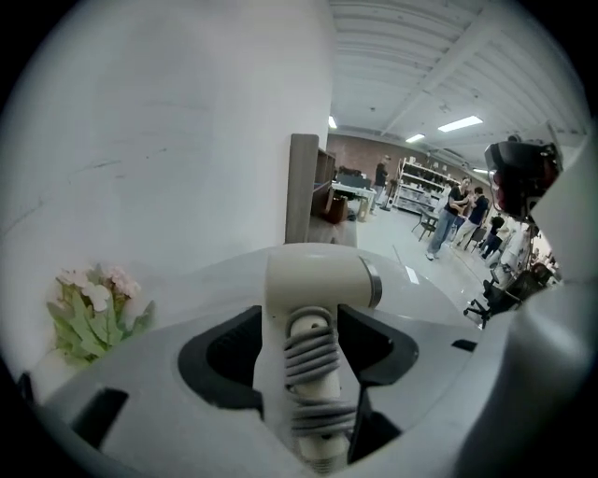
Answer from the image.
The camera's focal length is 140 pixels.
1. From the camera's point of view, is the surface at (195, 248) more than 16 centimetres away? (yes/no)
yes
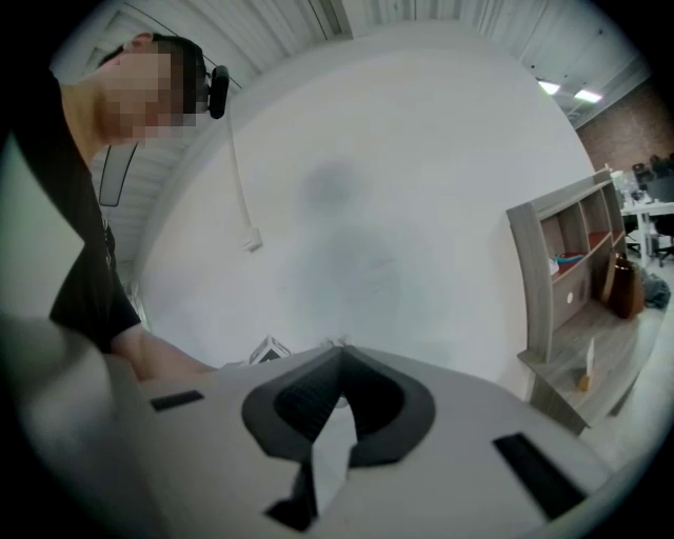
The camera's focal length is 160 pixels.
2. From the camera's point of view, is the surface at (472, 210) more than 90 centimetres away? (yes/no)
no
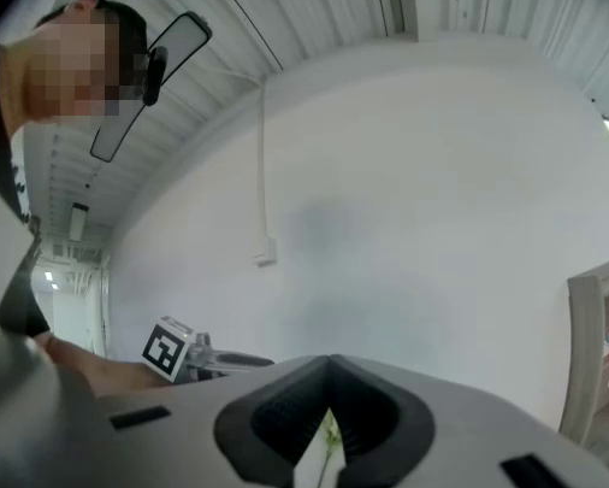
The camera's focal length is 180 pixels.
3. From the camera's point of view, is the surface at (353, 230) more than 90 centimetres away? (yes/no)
no
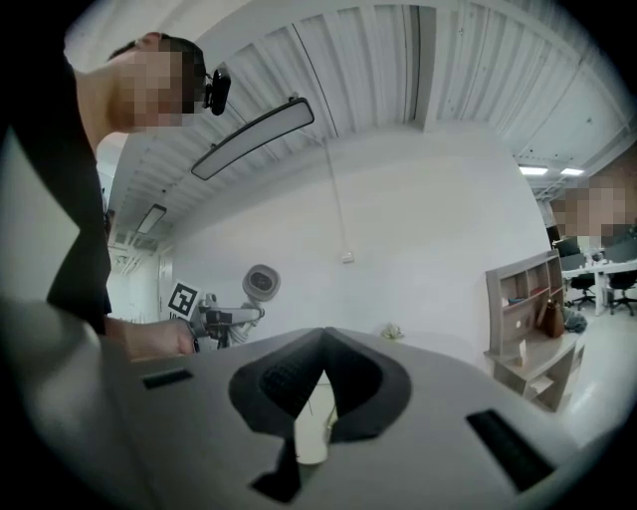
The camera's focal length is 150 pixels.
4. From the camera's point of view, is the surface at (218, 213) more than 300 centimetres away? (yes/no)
no
